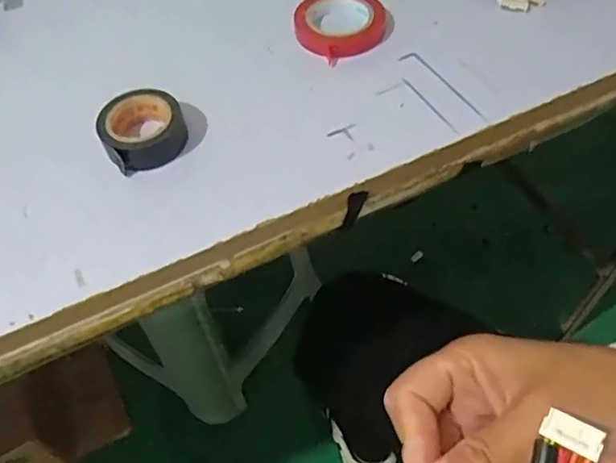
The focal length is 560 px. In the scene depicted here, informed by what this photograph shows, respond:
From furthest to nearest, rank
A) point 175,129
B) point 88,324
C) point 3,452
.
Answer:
point 3,452
point 175,129
point 88,324

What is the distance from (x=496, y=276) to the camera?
1175mm

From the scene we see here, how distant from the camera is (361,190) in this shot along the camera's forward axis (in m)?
0.309

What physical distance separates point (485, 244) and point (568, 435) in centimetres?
96.6

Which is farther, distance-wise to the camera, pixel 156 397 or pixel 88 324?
pixel 156 397

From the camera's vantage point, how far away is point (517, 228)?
1084mm

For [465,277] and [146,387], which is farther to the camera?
[465,277]

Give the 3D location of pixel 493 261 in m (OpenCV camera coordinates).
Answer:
(0.379, 0.062, 1.155)

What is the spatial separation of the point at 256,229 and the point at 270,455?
76.6 cm

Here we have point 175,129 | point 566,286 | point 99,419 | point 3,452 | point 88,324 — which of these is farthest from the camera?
point 566,286

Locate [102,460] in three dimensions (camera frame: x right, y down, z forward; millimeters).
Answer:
(-356, 396, 978)

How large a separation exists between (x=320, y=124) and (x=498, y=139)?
0.260 meters

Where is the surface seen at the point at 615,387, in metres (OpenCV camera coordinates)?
(0.117, 0.060, 0.216)

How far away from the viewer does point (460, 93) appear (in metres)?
0.547

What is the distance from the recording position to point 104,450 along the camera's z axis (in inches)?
38.85

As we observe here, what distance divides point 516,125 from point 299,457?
2.536 ft

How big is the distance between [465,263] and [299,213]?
0.931 m

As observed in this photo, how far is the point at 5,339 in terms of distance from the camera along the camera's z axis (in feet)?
0.878

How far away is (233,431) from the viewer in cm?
98.1

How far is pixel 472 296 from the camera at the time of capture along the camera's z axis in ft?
4.004

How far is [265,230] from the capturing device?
0.296 m

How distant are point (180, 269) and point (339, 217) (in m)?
0.090

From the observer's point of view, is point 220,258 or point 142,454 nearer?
point 220,258
